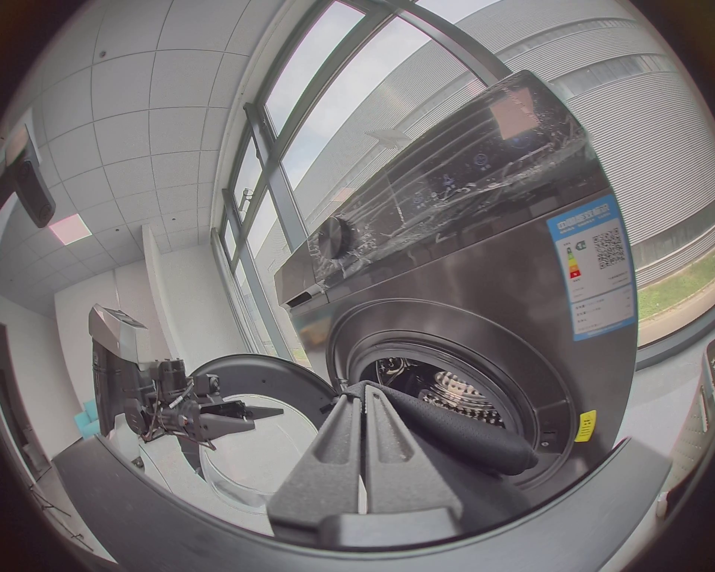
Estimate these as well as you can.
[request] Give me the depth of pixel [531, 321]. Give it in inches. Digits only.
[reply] 5.4
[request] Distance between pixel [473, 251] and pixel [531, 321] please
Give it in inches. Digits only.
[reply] 3.4
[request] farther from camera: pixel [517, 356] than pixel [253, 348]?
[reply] No
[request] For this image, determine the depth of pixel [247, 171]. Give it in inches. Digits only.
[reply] 75.8
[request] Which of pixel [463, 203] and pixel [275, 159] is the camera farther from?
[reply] pixel [275, 159]
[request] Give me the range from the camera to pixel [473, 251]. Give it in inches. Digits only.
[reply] 6.2
